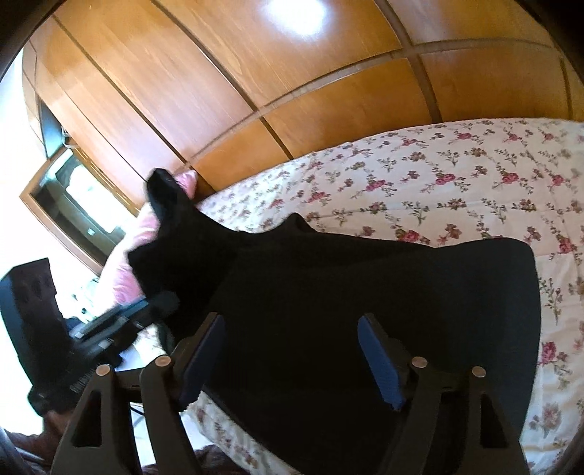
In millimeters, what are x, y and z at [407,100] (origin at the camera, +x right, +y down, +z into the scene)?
(229, -302, 324)

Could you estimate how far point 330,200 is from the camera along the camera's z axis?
338mm

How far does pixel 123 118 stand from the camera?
56.2 cm

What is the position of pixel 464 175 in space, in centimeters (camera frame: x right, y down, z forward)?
(23.0, -10.4, 22.0)

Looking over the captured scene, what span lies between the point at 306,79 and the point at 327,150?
0.17 meters

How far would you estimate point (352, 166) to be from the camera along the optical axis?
363 mm

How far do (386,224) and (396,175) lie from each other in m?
0.10

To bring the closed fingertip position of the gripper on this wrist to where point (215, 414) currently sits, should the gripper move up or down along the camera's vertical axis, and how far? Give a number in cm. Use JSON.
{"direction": "down", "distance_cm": 15.5}

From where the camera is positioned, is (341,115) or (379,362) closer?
(379,362)

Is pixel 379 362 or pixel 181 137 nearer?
pixel 379 362

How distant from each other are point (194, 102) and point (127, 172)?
65.7cm

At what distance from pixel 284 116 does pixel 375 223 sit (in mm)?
364

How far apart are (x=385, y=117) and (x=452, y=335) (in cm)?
43.3

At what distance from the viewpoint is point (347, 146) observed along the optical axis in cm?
42.7

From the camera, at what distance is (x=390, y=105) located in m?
0.35

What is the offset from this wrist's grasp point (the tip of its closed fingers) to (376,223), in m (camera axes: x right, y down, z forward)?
(0.101, -0.073, 0.125)

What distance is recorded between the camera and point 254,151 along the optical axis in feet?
1.87

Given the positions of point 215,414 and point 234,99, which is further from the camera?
point 234,99

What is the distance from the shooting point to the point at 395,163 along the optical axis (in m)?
0.31

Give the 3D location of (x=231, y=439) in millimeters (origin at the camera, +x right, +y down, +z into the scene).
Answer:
(-65, 203, 175)

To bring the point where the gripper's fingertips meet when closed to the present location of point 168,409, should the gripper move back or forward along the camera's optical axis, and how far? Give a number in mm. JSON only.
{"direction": "back", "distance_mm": 83}

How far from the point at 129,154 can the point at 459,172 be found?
44.29 inches

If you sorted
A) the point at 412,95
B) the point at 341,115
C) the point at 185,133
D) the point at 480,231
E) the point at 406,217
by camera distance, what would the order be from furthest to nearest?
the point at 185,133 > the point at 341,115 > the point at 412,95 > the point at 406,217 > the point at 480,231

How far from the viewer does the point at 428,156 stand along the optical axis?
0.28 m

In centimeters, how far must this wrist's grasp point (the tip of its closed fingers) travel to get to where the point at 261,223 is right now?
32.0

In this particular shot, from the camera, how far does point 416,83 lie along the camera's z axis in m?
0.28

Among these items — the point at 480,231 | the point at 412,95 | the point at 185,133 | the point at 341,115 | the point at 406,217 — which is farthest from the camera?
the point at 185,133
